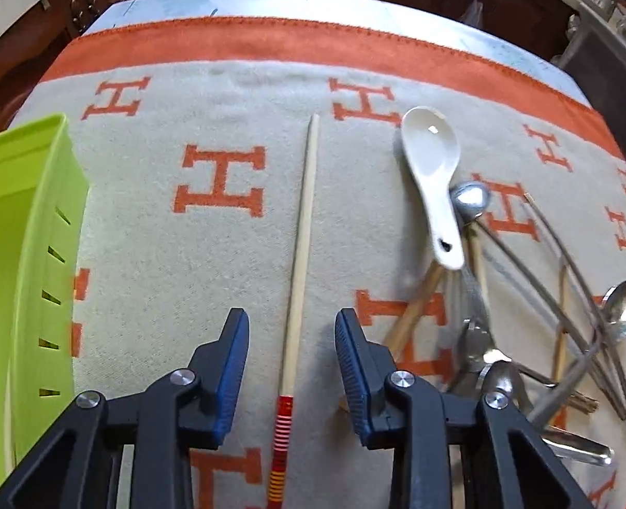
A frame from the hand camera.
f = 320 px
If I'm looking through this camera, how far away is the point at column 83, row 132, in cm? A rough figure will do. Spell it out. Answer: Sixteen centimetres.
Estimate the true distance between the point at column 407, row 209 and the point at column 72, row 279. (in cm) A rough figure will do. Spell it out. Answer: Eighteen centimetres.
The point at column 458, row 147 and the point at column 127, row 376: which of them is farther from the lens? Answer: The point at column 458, row 147.
Say whether the point at column 72, row 279 sits closer to the lens than the point at column 218, row 51 does. (Y/N) Answer: Y.
I need the actual distance from the point at column 83, row 132 to the point at column 218, row 51, not the on-screen one. (in cm) A rough figure will do. Spell it out. Answer: Twelve centimetres.
